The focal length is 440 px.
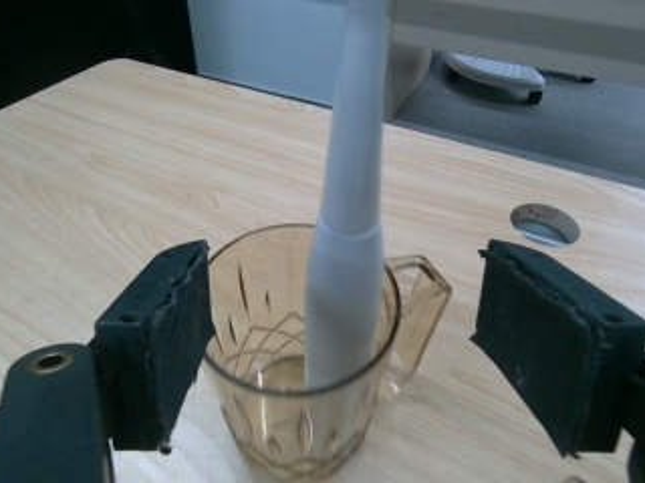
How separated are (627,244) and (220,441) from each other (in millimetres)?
309

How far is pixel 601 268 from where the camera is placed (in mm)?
306

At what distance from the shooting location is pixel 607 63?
1092 mm

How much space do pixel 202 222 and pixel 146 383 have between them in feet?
0.919

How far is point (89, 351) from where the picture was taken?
0.214ft

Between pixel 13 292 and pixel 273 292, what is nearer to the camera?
pixel 273 292

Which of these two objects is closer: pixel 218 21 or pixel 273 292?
pixel 273 292

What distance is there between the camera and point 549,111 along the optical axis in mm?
1576

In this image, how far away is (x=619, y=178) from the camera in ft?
4.269

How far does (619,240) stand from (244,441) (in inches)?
11.86

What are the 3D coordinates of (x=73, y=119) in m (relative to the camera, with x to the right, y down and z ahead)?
(-0.263, -0.129, 0.451)

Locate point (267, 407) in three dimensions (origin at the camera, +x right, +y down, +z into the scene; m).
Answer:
(-0.018, 0.053, 0.137)

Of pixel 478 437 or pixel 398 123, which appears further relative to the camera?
pixel 398 123

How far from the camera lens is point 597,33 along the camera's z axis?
41.90 inches

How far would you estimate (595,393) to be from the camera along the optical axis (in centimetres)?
7.0

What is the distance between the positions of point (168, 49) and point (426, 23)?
81.2 cm

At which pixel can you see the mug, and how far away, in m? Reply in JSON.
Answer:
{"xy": [305, 401], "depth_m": 0.133}

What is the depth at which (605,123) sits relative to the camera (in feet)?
4.983
